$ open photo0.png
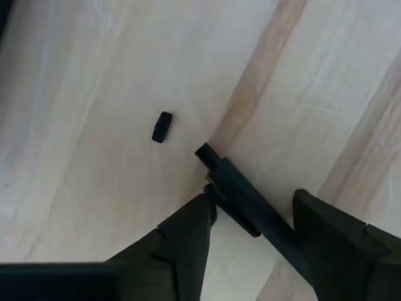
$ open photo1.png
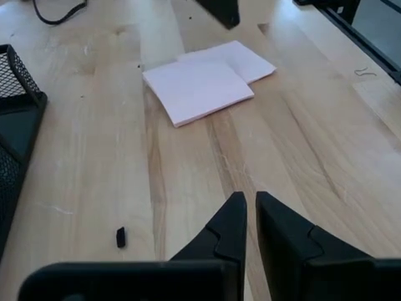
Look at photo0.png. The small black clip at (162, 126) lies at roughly 100 mm from the camera.
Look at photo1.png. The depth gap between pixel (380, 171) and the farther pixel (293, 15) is 167 mm.
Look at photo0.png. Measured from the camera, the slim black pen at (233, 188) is 99 mm away.
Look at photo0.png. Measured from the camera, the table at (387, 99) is 92 mm away.
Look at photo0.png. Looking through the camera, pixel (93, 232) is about 113 mm away.
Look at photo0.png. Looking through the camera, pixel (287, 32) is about 92 mm away.
